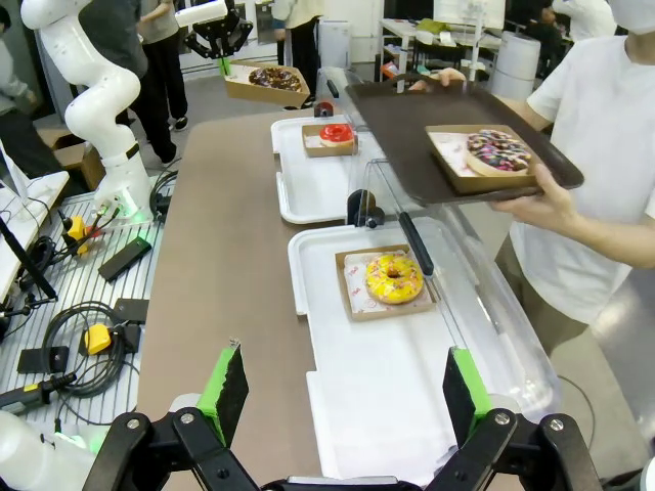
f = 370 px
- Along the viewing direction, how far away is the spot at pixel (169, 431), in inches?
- 3.9 in
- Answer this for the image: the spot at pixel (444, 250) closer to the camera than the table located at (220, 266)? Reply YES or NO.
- YES
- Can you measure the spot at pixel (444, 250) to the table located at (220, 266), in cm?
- 40.5 cm
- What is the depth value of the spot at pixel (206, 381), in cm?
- 49.8 cm
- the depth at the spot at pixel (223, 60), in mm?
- 582 mm
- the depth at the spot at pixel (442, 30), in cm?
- 249.0 cm
